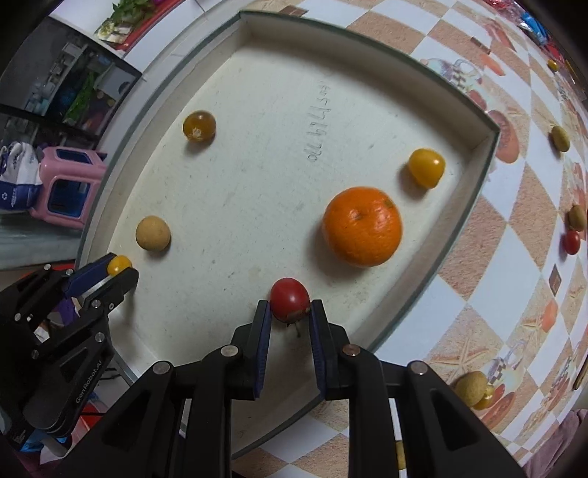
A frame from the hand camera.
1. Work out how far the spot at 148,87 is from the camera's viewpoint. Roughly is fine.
85 cm
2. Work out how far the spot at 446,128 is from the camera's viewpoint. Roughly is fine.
11 cm
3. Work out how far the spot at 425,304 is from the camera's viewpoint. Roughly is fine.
12 cm
